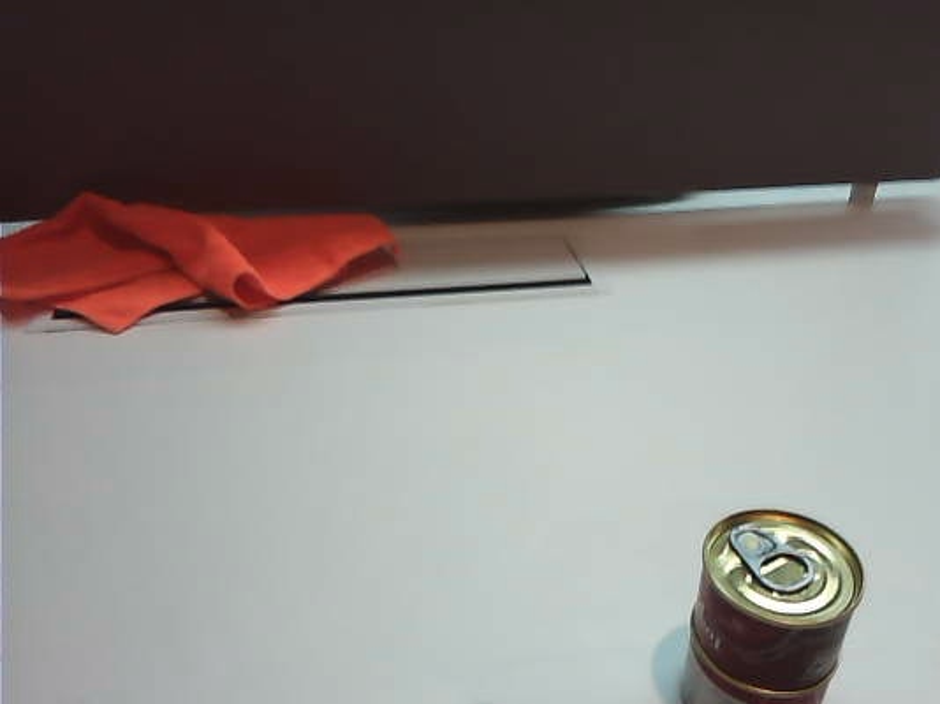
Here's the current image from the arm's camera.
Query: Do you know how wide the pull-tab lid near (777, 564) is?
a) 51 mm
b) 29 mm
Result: a) 51 mm
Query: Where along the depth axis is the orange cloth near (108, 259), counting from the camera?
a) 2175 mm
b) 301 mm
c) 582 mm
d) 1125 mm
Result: c) 582 mm
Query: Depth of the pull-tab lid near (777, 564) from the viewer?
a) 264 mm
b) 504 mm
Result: a) 264 mm
